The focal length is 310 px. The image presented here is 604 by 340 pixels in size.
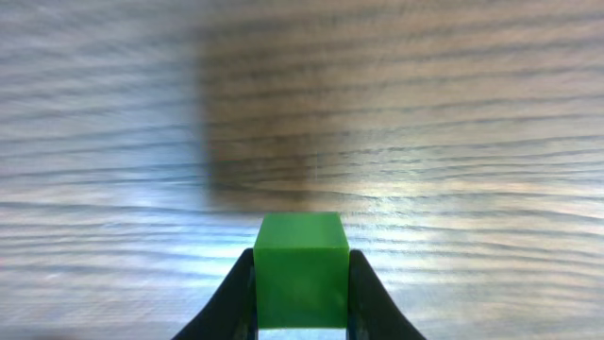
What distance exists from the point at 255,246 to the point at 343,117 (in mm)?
67

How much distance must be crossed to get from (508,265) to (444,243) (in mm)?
36

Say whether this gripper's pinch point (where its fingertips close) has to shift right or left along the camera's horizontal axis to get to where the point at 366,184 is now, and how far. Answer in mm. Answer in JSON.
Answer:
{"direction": "right", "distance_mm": 29}

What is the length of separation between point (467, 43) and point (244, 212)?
0.116 metres

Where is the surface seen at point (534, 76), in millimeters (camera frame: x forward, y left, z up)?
(126, -96, 40)

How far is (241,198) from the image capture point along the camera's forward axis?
0.450 feet

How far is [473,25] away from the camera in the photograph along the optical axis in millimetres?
120

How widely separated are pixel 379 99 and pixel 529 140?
6.9 cm

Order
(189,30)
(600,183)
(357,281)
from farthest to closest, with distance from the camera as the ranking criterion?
(600,183) > (189,30) > (357,281)

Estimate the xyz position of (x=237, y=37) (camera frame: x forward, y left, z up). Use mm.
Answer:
(120, 25, 53)

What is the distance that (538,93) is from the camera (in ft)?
0.419

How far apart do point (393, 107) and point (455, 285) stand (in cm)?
9.4

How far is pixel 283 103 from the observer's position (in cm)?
12.7

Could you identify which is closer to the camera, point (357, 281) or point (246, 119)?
point (357, 281)

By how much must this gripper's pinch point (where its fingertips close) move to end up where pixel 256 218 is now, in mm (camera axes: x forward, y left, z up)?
(40, 20, 10)

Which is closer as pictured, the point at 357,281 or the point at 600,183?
the point at 357,281

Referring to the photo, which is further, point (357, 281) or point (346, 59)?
point (346, 59)

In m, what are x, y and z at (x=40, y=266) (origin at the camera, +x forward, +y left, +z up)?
(0.144, 0.122, -0.044)

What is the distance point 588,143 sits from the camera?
0.440ft

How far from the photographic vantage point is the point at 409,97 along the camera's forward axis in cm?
12.7

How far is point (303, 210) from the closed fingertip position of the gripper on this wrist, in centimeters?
4.2

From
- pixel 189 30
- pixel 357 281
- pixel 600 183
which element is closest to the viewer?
pixel 357 281

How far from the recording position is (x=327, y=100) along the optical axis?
12.7 centimetres

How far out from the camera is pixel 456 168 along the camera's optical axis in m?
0.136

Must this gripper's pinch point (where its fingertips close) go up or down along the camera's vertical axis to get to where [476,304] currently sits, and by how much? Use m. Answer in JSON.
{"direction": "down", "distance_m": 0.036}

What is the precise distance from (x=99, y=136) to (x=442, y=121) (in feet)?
0.474

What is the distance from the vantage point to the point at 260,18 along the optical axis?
118mm
